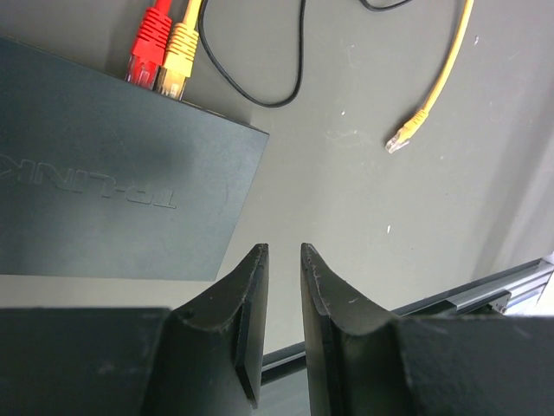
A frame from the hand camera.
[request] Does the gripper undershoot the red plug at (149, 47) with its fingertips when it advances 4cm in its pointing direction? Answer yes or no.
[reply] Yes
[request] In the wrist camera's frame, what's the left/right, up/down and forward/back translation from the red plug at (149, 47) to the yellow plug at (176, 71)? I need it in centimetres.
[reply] Right: 0.9cm, down: 0.7cm, forward: 1.0cm
